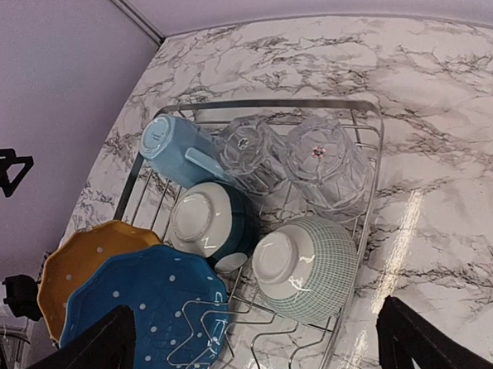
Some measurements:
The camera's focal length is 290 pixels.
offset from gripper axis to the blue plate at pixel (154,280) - Left by 100 mm and down by 123 mm.
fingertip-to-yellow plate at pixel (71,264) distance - 286 mm.
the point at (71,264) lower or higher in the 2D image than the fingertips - Higher.
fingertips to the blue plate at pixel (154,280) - 209 mm.
